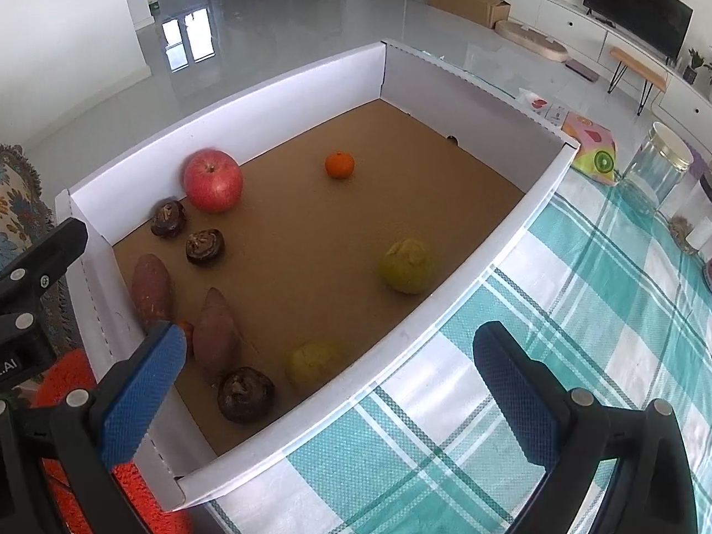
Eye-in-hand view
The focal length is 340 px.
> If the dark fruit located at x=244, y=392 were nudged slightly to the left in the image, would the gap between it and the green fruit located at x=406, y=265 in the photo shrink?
no
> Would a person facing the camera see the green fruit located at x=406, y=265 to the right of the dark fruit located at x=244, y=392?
no
